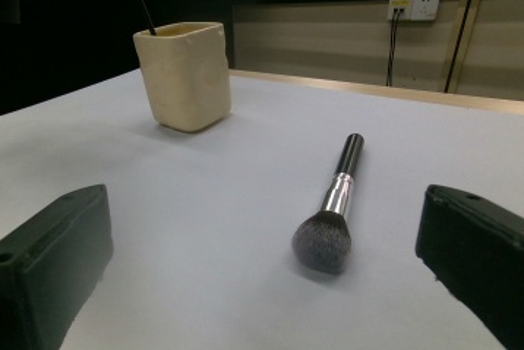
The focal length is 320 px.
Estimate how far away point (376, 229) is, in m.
0.214
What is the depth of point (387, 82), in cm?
137.8
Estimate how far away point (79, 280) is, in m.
0.073
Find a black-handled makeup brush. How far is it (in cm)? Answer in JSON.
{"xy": [321, 240], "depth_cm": 18.2}
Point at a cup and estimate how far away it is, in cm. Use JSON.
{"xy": [182, 59], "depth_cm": 32.3}
